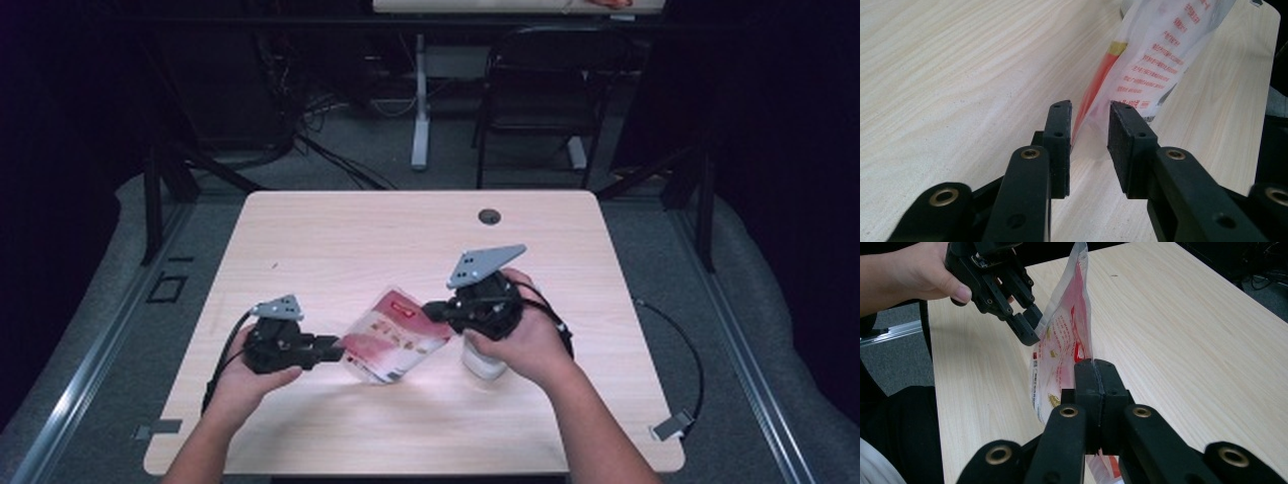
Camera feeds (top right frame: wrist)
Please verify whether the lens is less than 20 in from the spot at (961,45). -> Yes
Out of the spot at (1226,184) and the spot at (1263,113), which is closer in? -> The spot at (1226,184)
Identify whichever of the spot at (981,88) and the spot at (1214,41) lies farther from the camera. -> The spot at (1214,41)
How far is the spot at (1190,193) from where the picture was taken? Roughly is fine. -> 2 in
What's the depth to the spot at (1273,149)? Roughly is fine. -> 13 in
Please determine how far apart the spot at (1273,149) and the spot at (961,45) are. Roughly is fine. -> 17 in
